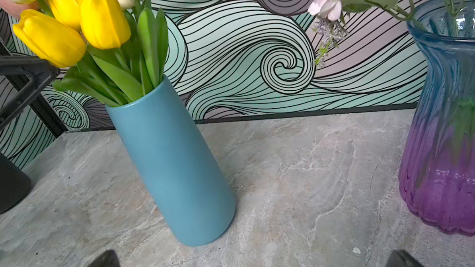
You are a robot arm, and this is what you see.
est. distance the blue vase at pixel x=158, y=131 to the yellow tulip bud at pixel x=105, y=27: 10.4 cm
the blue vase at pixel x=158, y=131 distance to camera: 27.2 cm
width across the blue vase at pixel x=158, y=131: 8.3 cm
